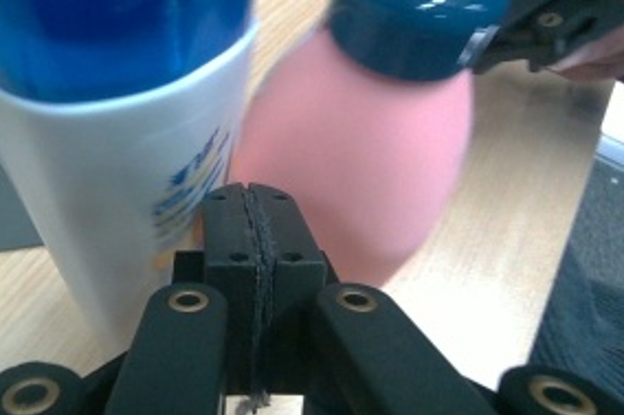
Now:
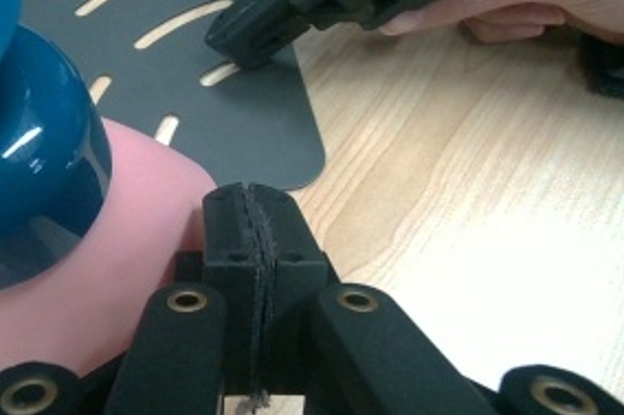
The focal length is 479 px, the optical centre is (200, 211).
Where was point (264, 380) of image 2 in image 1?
on the gripper
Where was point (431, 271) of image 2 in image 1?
hidden
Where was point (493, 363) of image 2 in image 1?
hidden
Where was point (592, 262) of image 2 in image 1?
[412, 291]
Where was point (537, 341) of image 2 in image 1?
hidden
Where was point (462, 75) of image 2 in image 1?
hidden
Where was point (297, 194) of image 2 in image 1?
hidden
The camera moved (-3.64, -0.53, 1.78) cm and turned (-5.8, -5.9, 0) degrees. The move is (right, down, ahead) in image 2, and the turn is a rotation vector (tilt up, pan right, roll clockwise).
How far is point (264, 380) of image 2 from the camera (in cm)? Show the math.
Match in image 1: it moves with the camera, so can't triangulate
Depth by eye ≈ 8.4 cm
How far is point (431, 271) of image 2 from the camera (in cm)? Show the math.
Match in image 1: hidden, so can't triangulate
Depth by eye ≈ 18.1 cm
